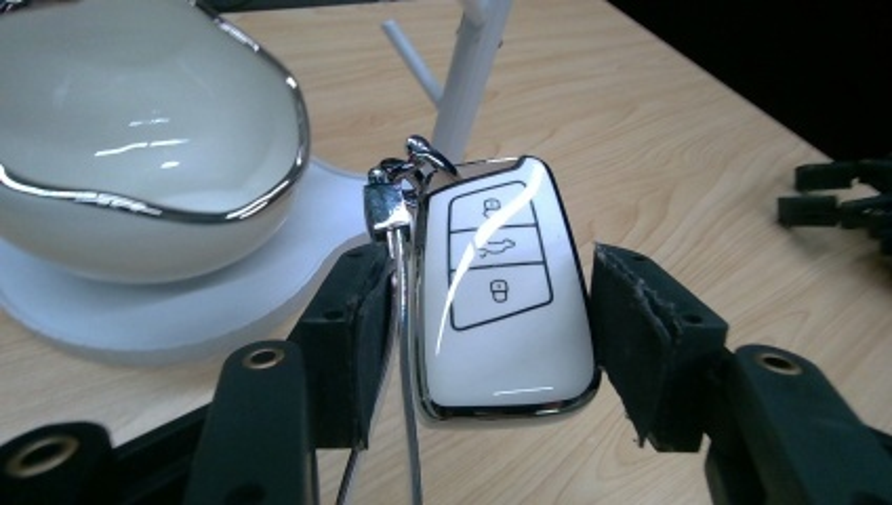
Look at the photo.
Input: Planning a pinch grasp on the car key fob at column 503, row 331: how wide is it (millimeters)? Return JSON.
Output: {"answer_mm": 36}
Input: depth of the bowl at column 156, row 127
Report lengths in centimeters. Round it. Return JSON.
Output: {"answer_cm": 24}
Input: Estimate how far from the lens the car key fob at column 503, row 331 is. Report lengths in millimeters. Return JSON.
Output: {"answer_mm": 93}
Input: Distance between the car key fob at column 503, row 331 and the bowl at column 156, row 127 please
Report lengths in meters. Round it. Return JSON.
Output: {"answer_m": 0.23}
